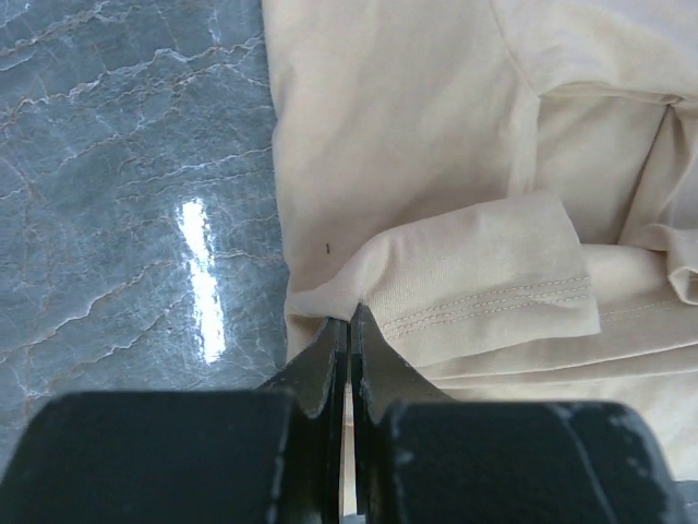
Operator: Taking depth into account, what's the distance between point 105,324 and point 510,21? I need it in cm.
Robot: 21.2 cm
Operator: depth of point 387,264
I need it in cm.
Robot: About 15.7 cm.
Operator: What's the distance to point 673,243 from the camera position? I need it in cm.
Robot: It's 17.3 cm away.
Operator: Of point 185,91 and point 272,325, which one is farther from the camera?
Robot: Point 272,325 is deeper.
